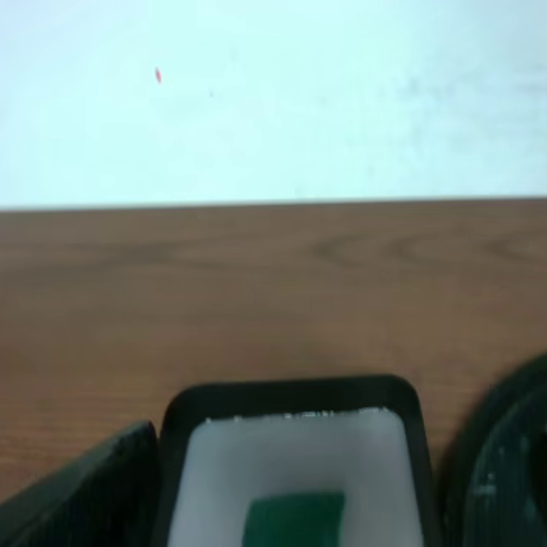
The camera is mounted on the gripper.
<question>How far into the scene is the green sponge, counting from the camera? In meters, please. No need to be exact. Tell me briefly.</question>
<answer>Somewhere near 0.31 m.</answer>
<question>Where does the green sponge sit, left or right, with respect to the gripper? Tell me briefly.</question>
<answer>Left.</answer>
